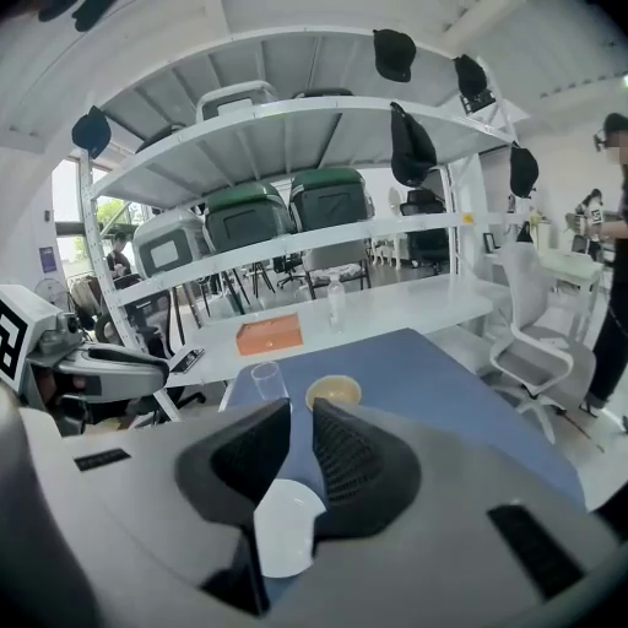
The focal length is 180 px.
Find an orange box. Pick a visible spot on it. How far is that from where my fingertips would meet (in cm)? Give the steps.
Where the fingertips would meet: pixel (294, 396), depth ≈ 10.7 cm
Orange box: pixel (281, 333), depth ≈ 66.2 cm
Forward = object depth - fingertip depth = 66.2 - 10.7 = 55.5 cm
Right of the fingertips ≈ -8.2 cm
Down from the fingertips ≈ 3.4 cm
Distance = √(forward² + right² + down²) = √(55.5² + (-8.2)² + 3.4²) = 56.2 cm
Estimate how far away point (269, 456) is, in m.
0.082
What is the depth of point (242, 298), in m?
2.939
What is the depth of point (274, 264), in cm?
363.5
